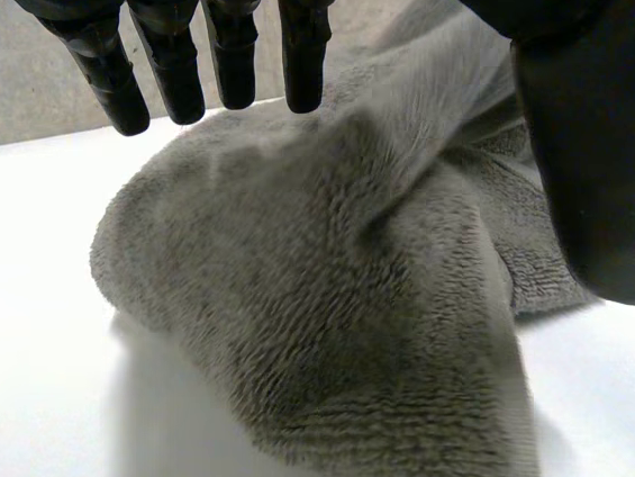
Q1. Judging by depth only, is pixel (197, 42) nearer to the viewer than pixel (627, 441)? Write 1 for yes and 0 for no.
A1. 0

Q2. Which is the far one, pixel (88, 151) or pixel (143, 78)?
A2. pixel (143, 78)

Q3. what depth is pixel (15, 63) at
[centimeters] Roughly is fine. Write numbers in words.
A3. sixty-three centimetres

Q4. Find the distance between pixel (88, 151) and pixel (143, 78). [centimeters] Roughly is fine. Write numbers in words.
A4. twenty centimetres

Q5. What's the z-distance of pixel (19, 102) from the camera? [centimeters] Roughly is fine. Write numbers in words.
A5. sixty-five centimetres

